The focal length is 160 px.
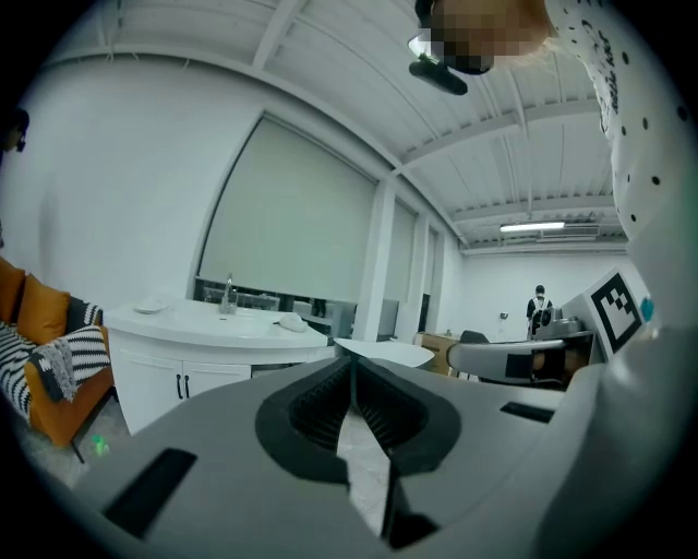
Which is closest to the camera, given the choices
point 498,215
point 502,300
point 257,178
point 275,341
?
point 275,341

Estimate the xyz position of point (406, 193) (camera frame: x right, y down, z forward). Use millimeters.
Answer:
(786, -1195, 2096)

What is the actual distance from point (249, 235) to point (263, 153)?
2.327 ft

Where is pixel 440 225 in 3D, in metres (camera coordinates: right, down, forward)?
(1.706, -1.019, 2.827)

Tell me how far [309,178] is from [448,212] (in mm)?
2663

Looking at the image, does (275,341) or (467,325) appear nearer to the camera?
(275,341)

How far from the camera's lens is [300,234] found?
1.332m

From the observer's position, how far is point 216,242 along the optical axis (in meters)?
0.936

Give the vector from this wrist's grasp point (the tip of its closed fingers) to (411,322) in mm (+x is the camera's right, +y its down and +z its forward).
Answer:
(921, 603, 2249)

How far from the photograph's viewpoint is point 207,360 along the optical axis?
1.526 feet

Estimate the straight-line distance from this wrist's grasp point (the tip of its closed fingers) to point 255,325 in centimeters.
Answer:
92.1

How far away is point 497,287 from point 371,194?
369.6cm

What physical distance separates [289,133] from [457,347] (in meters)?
1.866

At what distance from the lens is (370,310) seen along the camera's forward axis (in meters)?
1.700

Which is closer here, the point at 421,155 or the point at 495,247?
the point at 421,155

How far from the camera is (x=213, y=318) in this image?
2.374 ft

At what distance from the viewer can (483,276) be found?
3.402 meters

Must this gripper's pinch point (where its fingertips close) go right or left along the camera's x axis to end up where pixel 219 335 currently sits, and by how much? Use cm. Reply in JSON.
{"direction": "left", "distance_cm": 46.5}

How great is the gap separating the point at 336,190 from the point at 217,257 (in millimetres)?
1220

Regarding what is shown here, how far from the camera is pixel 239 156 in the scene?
0.954 metres

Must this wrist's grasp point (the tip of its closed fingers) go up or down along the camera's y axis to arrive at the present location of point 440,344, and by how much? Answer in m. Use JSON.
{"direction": "down", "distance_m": 0.740}

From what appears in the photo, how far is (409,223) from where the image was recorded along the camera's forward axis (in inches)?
96.08

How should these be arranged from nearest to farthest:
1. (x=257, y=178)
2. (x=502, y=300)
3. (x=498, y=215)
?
(x=257, y=178) < (x=498, y=215) < (x=502, y=300)

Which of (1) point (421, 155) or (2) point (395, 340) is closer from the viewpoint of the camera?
(1) point (421, 155)

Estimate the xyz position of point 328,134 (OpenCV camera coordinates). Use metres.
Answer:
(-0.202, -1.385, 1.281)

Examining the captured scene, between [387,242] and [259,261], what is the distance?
134.9 centimetres

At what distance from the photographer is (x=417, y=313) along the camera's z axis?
2.333m
